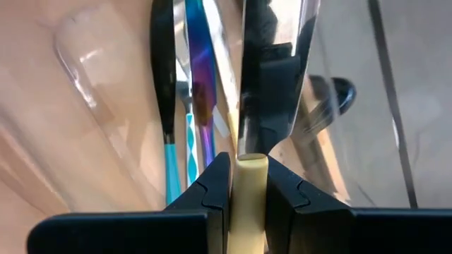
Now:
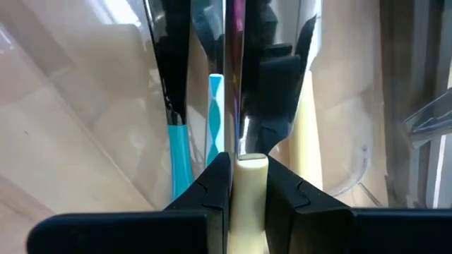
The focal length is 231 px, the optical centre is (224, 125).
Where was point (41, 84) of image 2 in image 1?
[110, 125]
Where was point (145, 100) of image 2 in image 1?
[161, 131]
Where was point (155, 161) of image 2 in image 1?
[164, 169]
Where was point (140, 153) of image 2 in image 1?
[157, 164]
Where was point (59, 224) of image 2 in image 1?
on the gripper
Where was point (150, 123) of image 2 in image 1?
[163, 144]
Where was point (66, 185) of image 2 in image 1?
[110, 189]
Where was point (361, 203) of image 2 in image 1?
hidden
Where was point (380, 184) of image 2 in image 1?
hidden
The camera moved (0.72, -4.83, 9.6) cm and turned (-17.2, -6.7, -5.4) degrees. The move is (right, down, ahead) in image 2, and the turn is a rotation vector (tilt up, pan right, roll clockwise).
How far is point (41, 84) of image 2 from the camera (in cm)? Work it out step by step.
Same point in image 1: (110, 125)
Lens distortion: small
With the camera's turn undone = (110, 125) rotated by (17.2, 6.7, 5.4) degrees = (141, 46)
Shift in x = 141 − 41 = 100 px
Pixels from centre = 141 − 224 = -83 px
Depth = (focal length × move right − pixels from centre × move ahead) / shift = (231 × 0.72 − (-83) × 9.6) / 100 = (166.32 − (-796.8)) / 100 = 963.12 / 100 = 9.6 cm
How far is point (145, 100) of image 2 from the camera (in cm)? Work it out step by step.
Same point in image 1: (161, 131)
Lens distortion: small
With the camera's turn undone = (161, 131) rotated by (17.2, 6.7, 5.4) degrees = (190, 56)
Shift in x = 190 − 145 = 45 px
Pixels from centre = 190 − 224 = -34 px
Depth = (focal length × move right − pixels from centre × move ahead) / shift = (231 × 0.72 − (-34) × 9.6) / 45 = (166.32 − (-326.4)) / 45 = 492.72 / 45 = 10.9 cm
